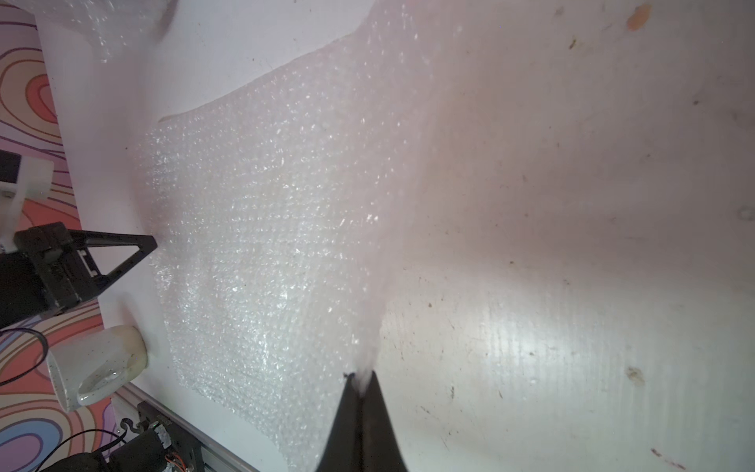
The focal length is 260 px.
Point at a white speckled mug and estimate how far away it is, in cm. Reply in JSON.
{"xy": [98, 363], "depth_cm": 37.2}
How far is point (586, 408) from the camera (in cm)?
12.9
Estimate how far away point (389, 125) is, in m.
0.160
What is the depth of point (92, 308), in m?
0.563
